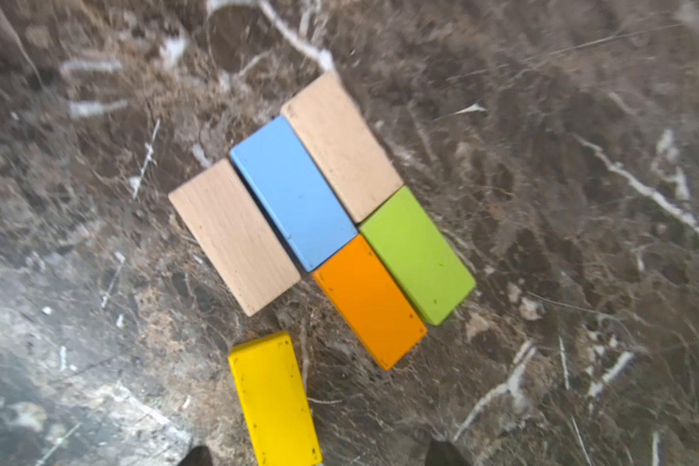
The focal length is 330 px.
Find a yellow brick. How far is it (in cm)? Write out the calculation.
Position in the image: (273, 407)
Edges: (243, 417), (306, 399)
Span in the image = sqrt((306 - 243)**2 + (417 - 399)**2) = 66 px
Physical span ~ 2.9 cm
Depth = focal length * physical span / span in the image = 330 * 2.9 / 66 = 14.5 cm
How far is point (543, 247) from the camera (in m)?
0.19
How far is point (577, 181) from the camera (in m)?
0.19
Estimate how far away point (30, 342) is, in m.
0.14
